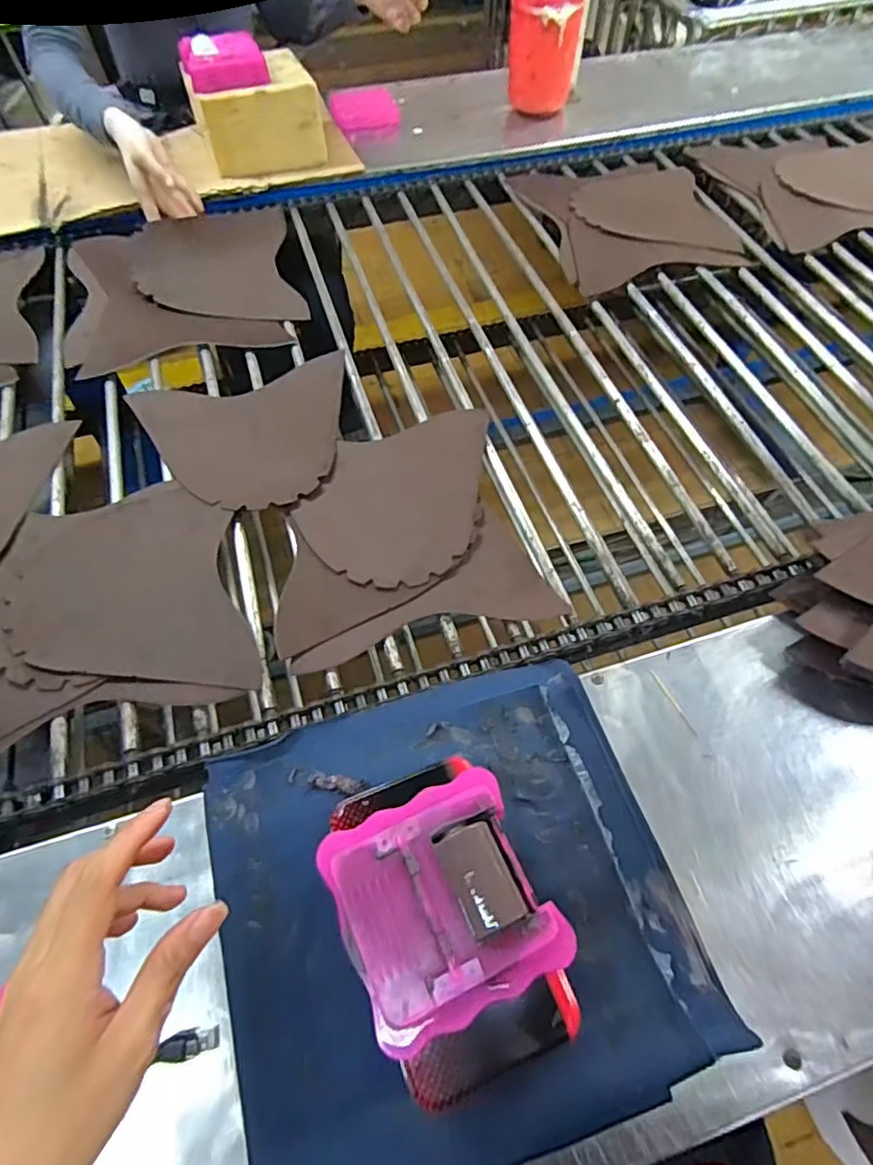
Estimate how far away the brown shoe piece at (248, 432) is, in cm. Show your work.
Endpoints: (129, 406), (344, 361)
Actual span ≈ 24.7 cm
Span in the image = √((344 - 129)² + (406 - 361)²) = 220 px
Focal length ≈ 620 px
Depth = focal length × actual span / span in the image = 620 × 24.7 / 220 = 69.6 cm
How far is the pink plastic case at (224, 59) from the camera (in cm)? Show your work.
Endpoints: (180, 62), (266, 62)
Actual span ≈ 12.6 cm
Span in the image = 266 - 180 = 86 px
Depth = focal length × actual span / span in the image = 620 × 12.6 / 86 = 90.8 cm
